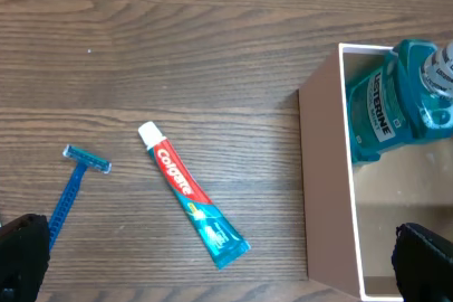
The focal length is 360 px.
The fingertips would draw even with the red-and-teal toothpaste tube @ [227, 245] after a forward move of 6 in.
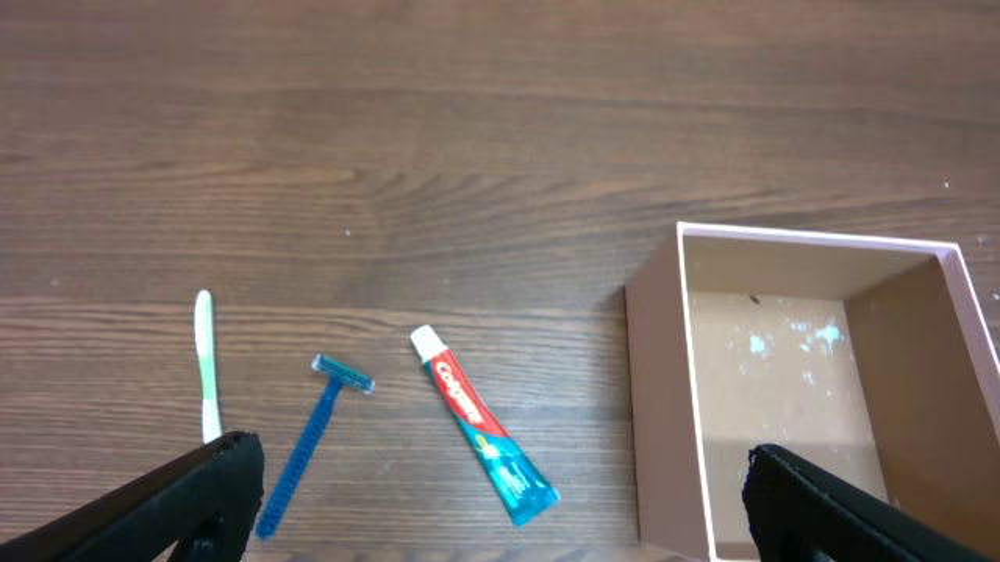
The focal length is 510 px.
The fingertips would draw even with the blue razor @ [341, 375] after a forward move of 8 in.
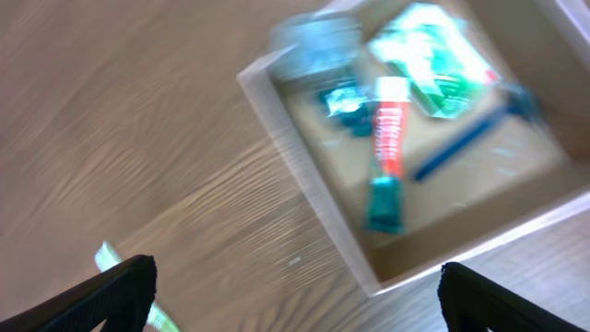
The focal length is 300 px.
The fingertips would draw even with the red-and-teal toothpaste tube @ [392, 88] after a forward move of 9 in.
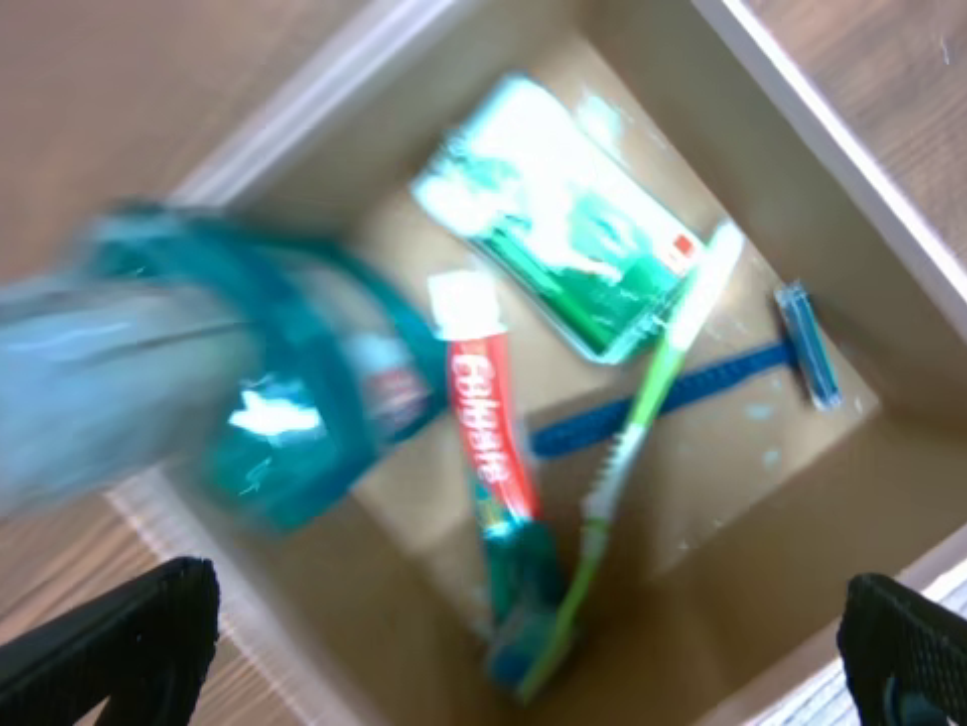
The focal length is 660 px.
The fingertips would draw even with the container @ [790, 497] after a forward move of 5 in.
